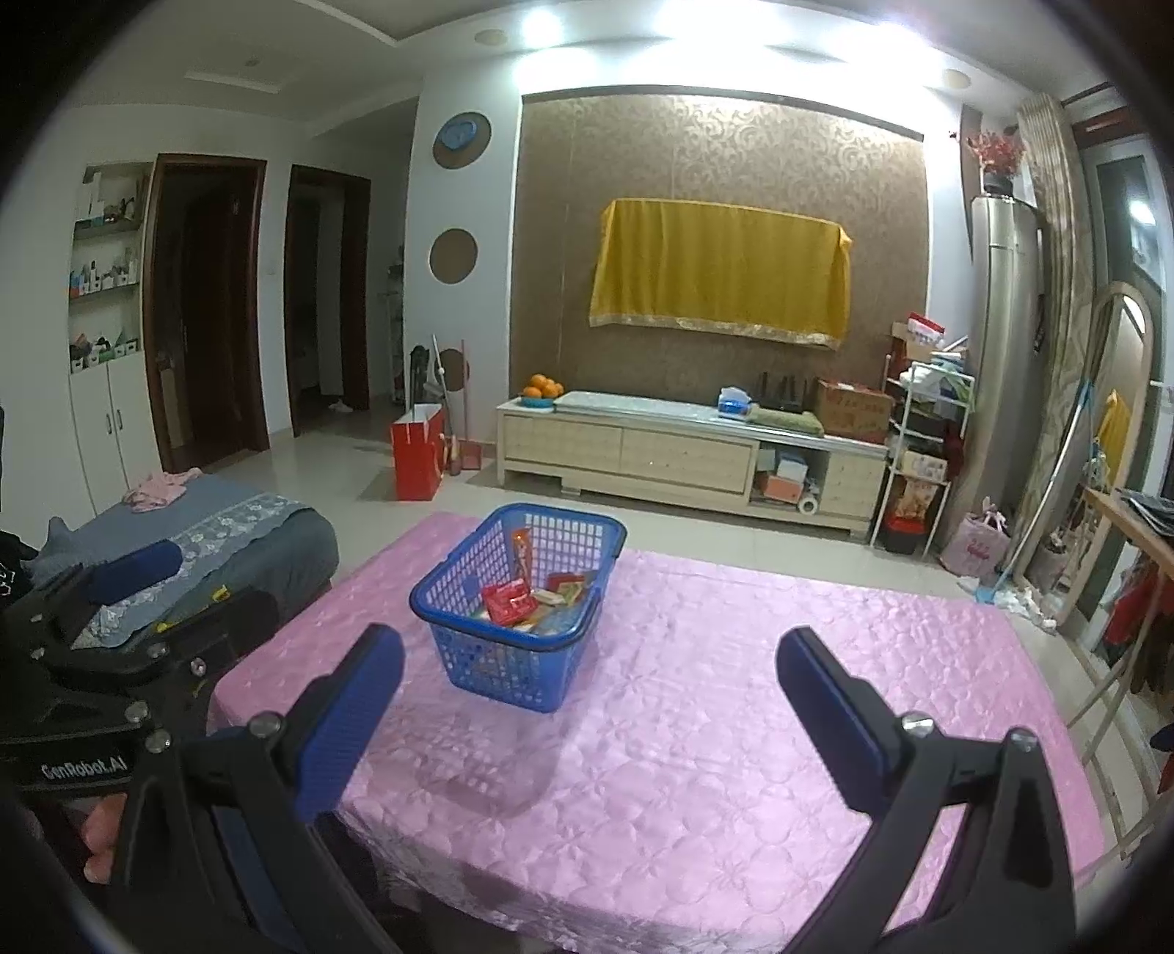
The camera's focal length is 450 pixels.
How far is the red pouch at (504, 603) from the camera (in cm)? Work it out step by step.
True size ≈ 5.8 cm
Edges: (487, 611), (531, 593)
Size in the image = sqrt((531 - 487)^2 + (611 - 593)^2) = 48 px
Depth = focal length * true size / size in the image = 450 * 5.8 / 48 = 54.4 cm
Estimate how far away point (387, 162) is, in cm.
271.5
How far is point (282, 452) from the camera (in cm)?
246.0
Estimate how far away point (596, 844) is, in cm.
30.0
